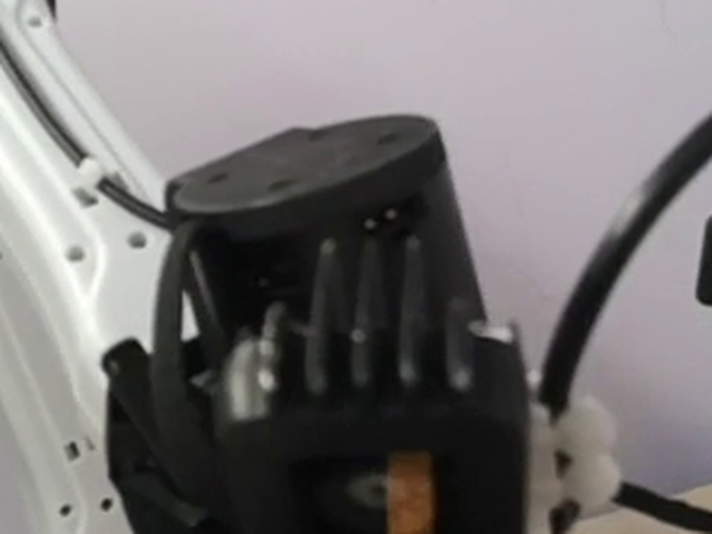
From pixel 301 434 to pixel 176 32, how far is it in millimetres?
621

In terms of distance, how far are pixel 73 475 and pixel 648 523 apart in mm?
379

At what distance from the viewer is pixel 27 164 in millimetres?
356

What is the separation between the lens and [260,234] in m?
0.228

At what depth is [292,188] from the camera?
0.751 feet

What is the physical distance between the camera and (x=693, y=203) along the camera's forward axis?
75.5 cm

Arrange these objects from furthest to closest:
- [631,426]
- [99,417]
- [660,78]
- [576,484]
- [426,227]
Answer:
1. [631,426]
2. [660,78]
3. [99,417]
4. [426,227]
5. [576,484]

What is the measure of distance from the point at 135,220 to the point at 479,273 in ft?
1.442

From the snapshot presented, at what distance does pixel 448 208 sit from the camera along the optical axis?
0.778 feet

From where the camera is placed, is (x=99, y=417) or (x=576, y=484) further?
(x=99, y=417)

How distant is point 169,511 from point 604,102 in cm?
51.0

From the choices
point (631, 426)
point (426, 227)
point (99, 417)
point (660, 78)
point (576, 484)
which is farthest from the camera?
point (631, 426)

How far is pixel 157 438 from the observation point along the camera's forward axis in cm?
30.5

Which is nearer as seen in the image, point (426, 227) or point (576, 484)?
point (576, 484)

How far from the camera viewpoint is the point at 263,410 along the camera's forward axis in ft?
0.429

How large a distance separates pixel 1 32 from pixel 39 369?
156 mm

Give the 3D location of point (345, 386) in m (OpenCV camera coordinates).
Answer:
(-0.001, 0.013, 0.131)

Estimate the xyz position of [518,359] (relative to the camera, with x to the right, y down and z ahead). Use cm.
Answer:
(1.8, 1.0, 13.6)

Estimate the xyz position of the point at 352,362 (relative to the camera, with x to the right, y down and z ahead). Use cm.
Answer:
(0.0, 1.0, 13.2)

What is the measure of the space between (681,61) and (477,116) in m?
0.129

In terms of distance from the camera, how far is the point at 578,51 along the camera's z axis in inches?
28.76

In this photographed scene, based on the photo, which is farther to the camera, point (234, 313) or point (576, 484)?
point (234, 313)

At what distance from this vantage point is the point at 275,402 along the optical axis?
130mm
